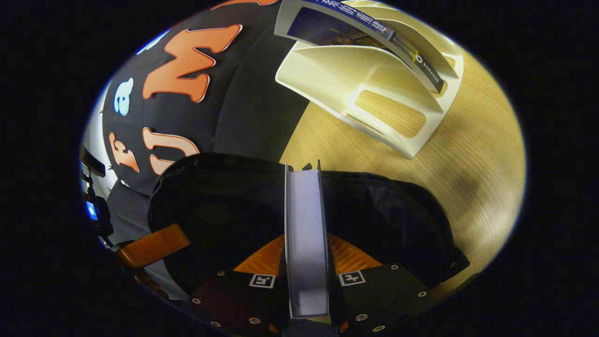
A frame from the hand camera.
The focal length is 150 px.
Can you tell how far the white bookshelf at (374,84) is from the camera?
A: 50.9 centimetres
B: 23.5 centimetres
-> B: 23.5 centimetres
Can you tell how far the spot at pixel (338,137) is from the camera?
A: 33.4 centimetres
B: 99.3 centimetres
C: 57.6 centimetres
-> A: 33.4 centimetres
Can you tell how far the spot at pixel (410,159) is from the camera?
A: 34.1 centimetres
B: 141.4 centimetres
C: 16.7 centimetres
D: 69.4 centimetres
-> C: 16.7 centimetres
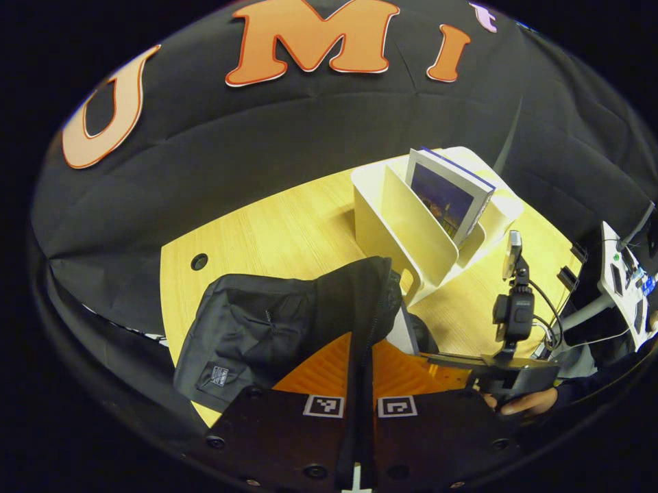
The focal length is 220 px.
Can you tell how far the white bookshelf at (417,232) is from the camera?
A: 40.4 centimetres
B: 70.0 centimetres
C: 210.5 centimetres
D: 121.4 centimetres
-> A: 40.4 centimetres
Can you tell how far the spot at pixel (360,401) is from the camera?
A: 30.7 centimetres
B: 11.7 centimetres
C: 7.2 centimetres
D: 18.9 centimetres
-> C: 7.2 centimetres
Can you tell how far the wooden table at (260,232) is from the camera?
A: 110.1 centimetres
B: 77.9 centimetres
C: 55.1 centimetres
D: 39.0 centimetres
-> C: 55.1 centimetres
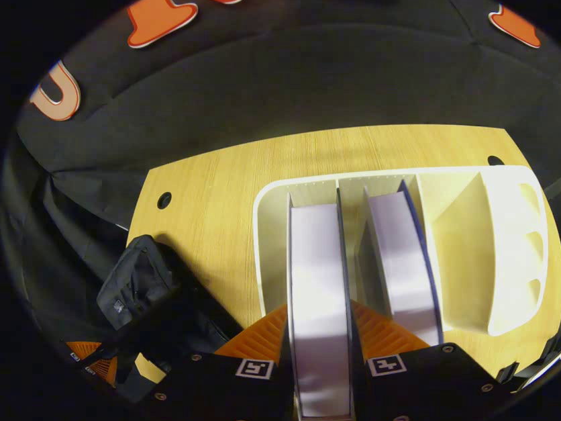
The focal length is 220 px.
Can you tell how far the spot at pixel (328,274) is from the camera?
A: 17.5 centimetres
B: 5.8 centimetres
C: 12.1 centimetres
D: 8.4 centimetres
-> C: 12.1 centimetres
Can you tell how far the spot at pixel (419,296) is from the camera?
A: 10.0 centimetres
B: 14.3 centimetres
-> A: 10.0 centimetres
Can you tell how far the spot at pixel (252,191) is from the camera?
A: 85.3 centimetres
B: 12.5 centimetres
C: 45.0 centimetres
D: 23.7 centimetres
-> C: 45.0 centimetres
